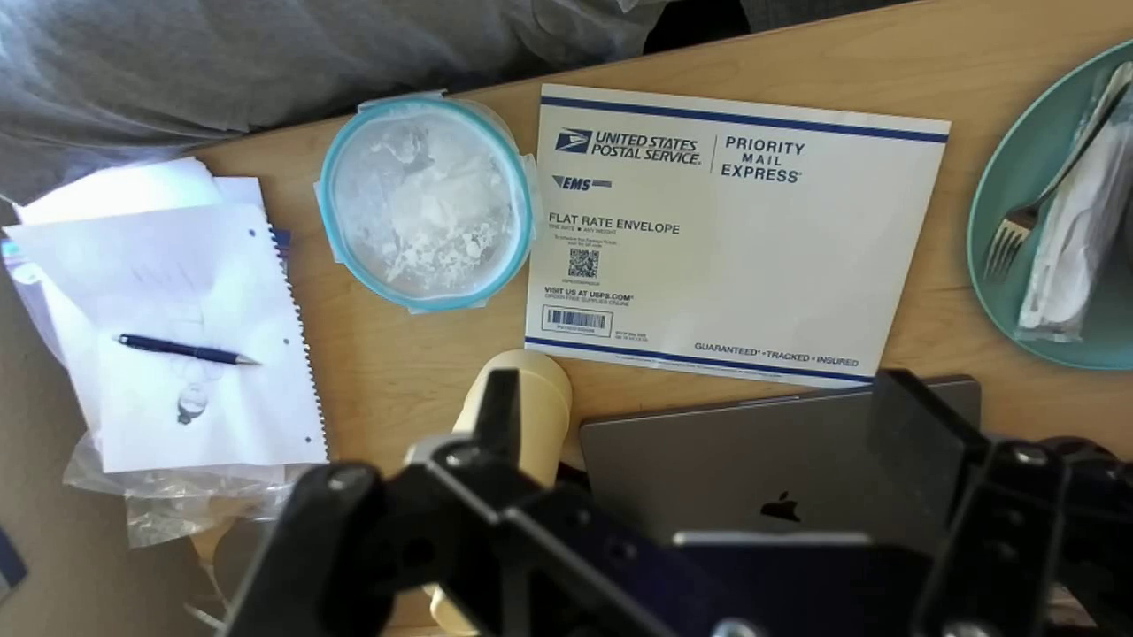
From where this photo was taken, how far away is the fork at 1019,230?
approximately 50.5 cm
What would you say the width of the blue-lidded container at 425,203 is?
approximately 16.1 cm
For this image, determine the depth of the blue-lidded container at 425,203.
approximately 48.2 cm
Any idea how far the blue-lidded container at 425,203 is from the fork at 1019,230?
approximately 45.7 cm
